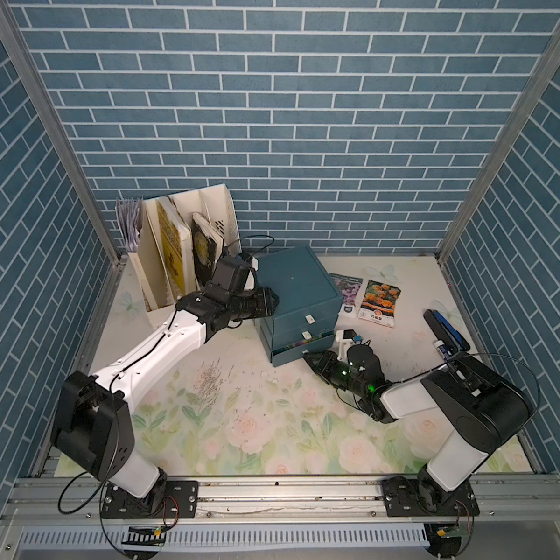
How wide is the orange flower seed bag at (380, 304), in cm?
11.4
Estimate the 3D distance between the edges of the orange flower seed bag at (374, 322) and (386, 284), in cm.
15.4
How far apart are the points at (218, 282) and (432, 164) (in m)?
0.767
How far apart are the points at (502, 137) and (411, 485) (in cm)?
91.6
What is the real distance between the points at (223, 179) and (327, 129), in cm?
33.2
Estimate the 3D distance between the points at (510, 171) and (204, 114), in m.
0.844
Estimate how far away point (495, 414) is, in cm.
47.9
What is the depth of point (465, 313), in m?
1.150
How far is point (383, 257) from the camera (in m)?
1.259
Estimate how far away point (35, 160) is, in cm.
85.2
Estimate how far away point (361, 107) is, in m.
0.877
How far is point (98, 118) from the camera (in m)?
0.901
